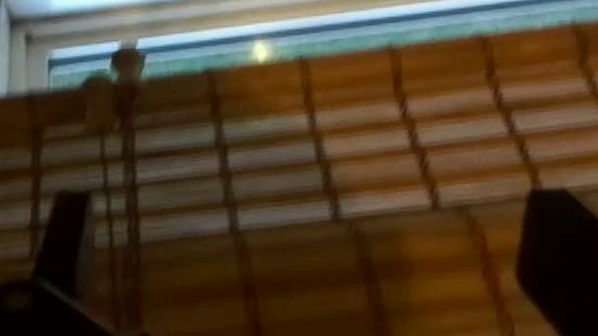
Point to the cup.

cup not visible

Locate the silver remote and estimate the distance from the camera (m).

silver remote not found

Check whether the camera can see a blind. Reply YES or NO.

YES

